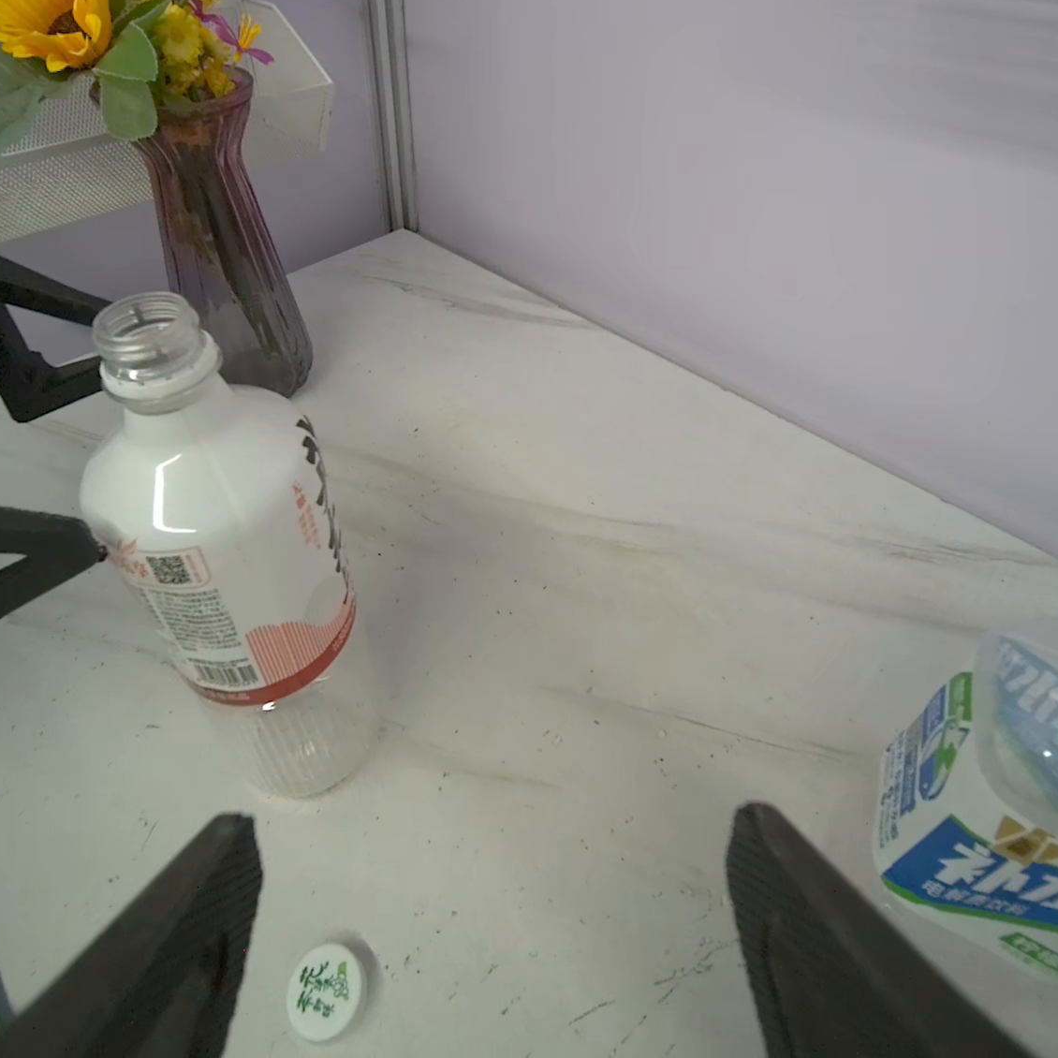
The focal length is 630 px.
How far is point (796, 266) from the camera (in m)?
0.471
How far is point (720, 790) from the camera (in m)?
0.308
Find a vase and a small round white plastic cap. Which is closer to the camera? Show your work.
Vase: at (226, 271), depth ≈ 45.6 cm
Small round white plastic cap: at (325, 993), depth ≈ 24.5 cm
Compare the depths: 24.5 < 45.6
Answer: small round white plastic cap
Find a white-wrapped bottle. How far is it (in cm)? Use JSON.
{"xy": [207, 506], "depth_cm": 18.3}
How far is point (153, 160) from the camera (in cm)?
40.2
